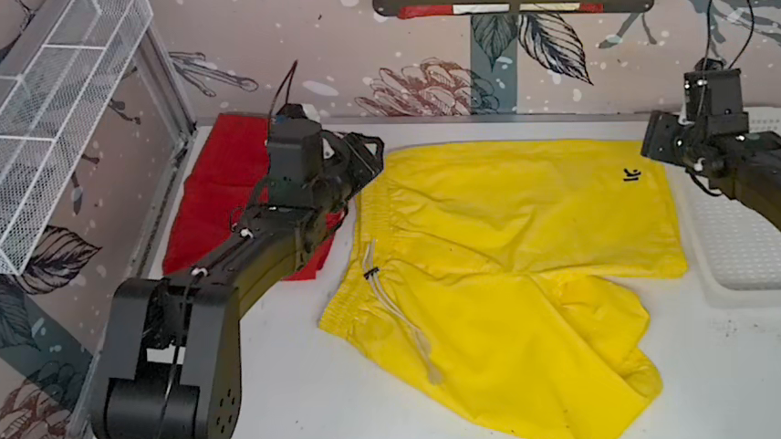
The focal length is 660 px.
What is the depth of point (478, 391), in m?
0.897
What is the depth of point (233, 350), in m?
0.522
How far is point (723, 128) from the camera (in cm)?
77.4
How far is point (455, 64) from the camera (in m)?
1.222
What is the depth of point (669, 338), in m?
0.953
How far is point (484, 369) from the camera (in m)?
0.913
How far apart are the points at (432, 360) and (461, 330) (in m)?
0.057
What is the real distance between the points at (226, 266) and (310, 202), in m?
0.193
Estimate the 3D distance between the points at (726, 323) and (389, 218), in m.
0.536
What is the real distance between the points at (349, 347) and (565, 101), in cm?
62.3
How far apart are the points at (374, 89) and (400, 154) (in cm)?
18.5
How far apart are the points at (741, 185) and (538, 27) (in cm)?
56.4
